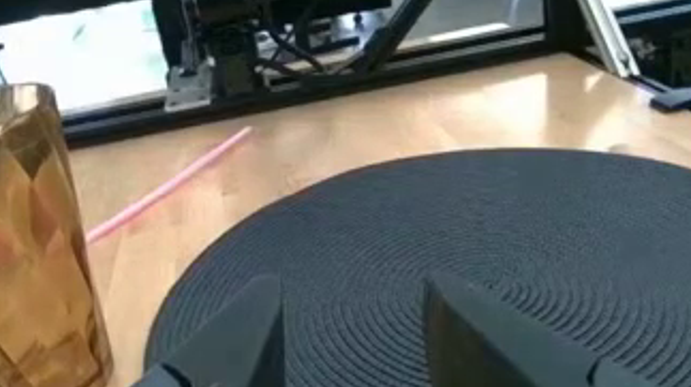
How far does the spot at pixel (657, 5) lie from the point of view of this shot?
~0.820 m

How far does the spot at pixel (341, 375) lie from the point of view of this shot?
~0.353 m

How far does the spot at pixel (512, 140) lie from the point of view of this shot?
~0.587 m

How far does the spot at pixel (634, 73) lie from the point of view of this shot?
~0.680 m

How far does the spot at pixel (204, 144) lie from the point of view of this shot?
~0.679 m

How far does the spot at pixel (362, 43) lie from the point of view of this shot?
~0.757 m

